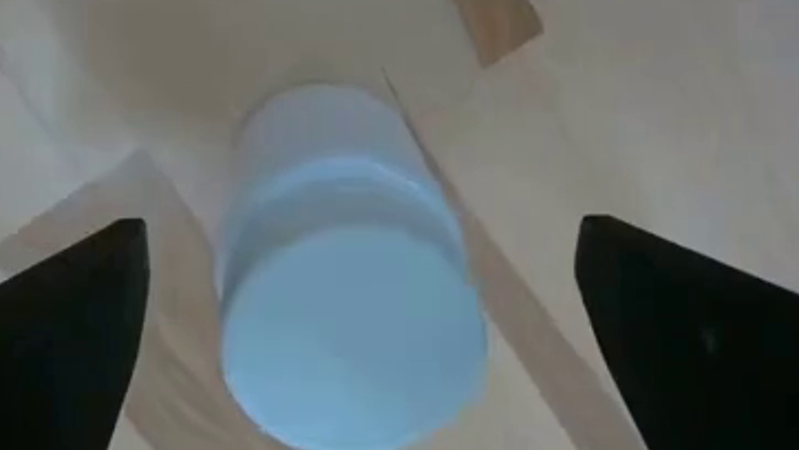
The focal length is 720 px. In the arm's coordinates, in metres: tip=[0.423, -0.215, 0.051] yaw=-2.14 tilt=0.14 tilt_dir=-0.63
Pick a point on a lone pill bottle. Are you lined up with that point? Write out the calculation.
Lone pill bottle: pixel (347, 270)
Going straight down, the gripper lands at: (371, 251)
Offset right in the image ≈ -0.005 m
Offset up in the image ≈ 0.004 m
Image right, in the arm's axes = (cos(yaw), sin(yaw)) = (cos(-2.14), sin(-2.14)) = (-0.539, -0.842)
Image up, in the arm's axes = (-sin(yaw), cos(yaw)) = (0.842, -0.539)
Move = offset right × image right + offset up × image up = -0.005 × (-0.539, -0.842) + 0.004 × (0.842, -0.539) = (0.006, 0.002) m
Target = tip + move = (0.423, -0.215) + (0.006, 0.002) = (0.429, -0.213) m
Length of the move = √(0.006² + 0.002²) = 0.006 m
Lined up (within 0.02 m)? 0.006 < 0.02, so yes
